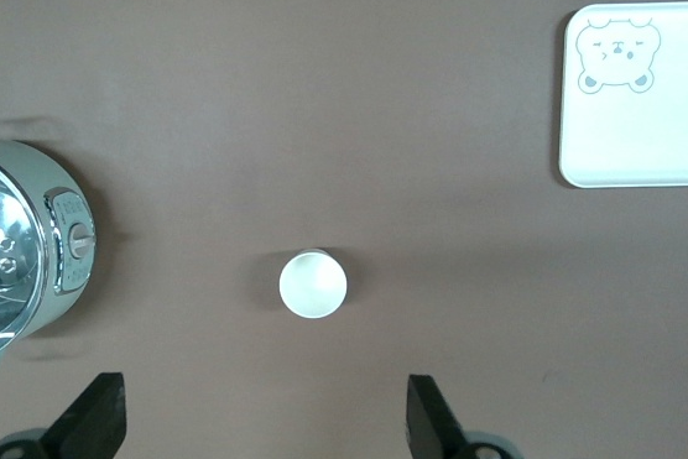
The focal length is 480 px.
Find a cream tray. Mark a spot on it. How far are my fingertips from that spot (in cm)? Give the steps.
Where the fingertips would meet: at (265, 400), depth ≈ 16.4 cm
Cream tray: at (625, 128), depth ≈ 59.7 cm
Forward = object depth - fingertip depth = 59.7 - 16.4 = 43.3 cm
Right of the fingertips ≈ 42.4 cm
Down from the fingertips ≈ -17.7 cm
Straight-line distance = √(forward² + right² + down²) = √(43.3² + 42.4² + (-17.7)²) = 63.1 cm
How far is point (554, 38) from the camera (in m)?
0.590
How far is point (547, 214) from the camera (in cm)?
61.6
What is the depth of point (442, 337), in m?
0.637
